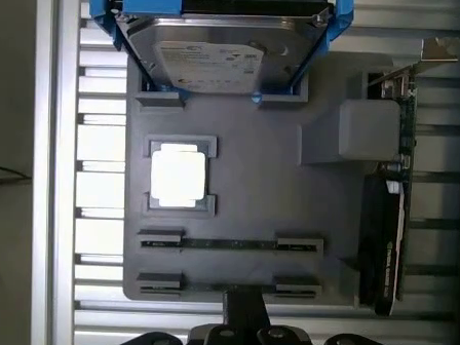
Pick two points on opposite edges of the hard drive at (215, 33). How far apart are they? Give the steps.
True size: about 11.3 cm
Edge pixels: (106, 29), (334, 39)
Size in pixels = sqrt((334 - 106)^2 + (39 - 29)^2) = 228 px
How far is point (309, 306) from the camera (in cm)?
34.2
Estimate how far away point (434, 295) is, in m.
0.340
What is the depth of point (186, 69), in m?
0.255
